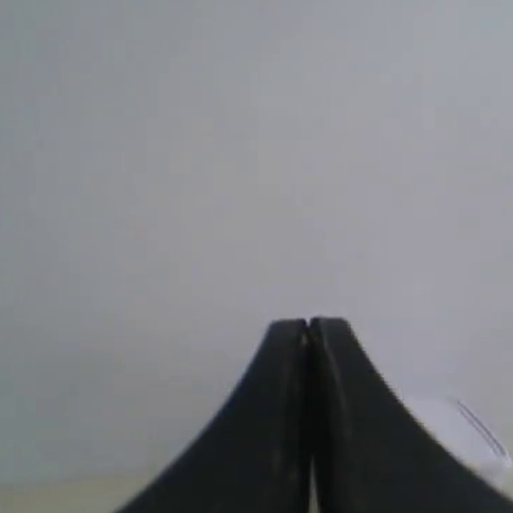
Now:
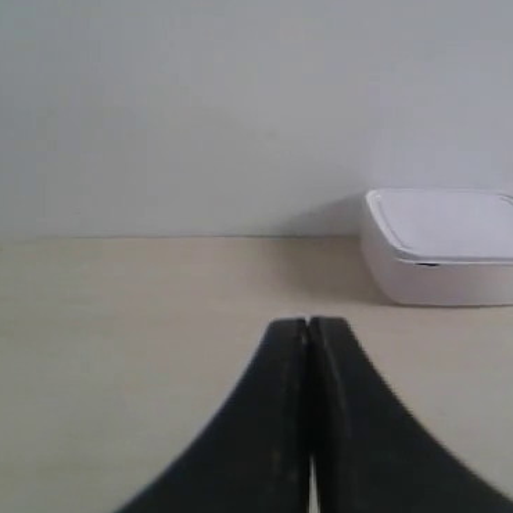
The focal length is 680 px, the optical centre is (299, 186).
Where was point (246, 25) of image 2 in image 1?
[191, 257]
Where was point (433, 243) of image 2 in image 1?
hidden
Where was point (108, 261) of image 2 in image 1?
[59, 501]
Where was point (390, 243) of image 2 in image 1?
hidden
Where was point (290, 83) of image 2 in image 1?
[235, 305]
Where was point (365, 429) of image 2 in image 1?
on the gripper
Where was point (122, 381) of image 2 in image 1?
out of view
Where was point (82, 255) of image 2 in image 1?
[32, 497]
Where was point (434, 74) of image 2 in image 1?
[367, 285]
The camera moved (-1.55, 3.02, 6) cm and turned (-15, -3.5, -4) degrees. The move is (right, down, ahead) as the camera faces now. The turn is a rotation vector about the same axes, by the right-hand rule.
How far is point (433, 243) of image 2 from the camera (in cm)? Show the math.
Same point in image 1: hidden, so can't triangulate
Estimated depth ≈ 64.4 cm
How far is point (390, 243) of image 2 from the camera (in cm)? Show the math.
Same point in image 1: hidden, so can't triangulate
Estimated depth ≈ 63.8 cm
